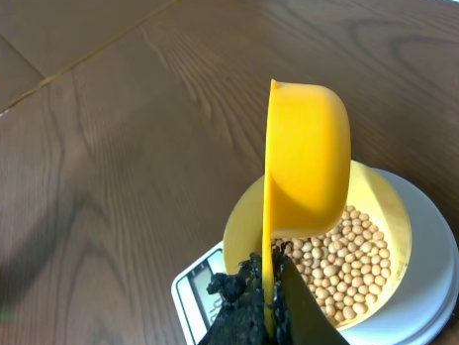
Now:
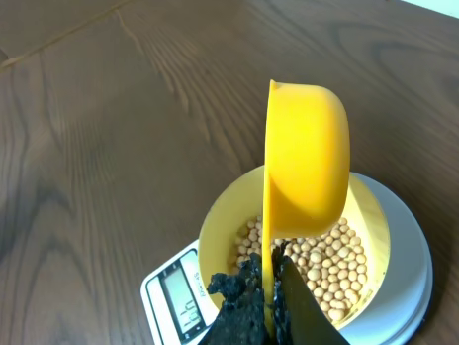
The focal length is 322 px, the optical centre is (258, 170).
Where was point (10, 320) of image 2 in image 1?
[54, 320]
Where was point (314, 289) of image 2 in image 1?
[337, 284]
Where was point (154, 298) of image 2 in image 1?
[184, 298]
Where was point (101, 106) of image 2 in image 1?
[129, 117]
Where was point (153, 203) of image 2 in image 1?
[181, 207]
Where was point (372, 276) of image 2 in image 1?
[395, 270]
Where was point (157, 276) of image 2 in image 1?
[186, 276]
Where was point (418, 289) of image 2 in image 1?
[445, 283]
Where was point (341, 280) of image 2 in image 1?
[364, 274]
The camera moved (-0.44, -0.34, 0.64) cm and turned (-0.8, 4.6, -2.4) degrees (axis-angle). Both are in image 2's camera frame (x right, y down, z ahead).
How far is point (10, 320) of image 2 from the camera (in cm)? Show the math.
In image 1: (54, 320)
Lens distortion: small
Corrected for the turn = (54, 320) rotated by (0.8, -4.6, 2.4) degrees = (11, 313)
Disparity in y = 313 − 320 = -7 px, too small to triangulate
Depth by eye ≈ 31.4 cm
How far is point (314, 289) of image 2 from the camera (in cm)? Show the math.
In image 1: (337, 284)
Lens distortion: small
Corrected for the turn = (337, 284) rotated by (0.8, -4.6, 2.4) degrees = (305, 280)
Disparity in x = 305 − 314 = -9 px, too small to triangulate
Depth by eye ≈ 21.0 cm
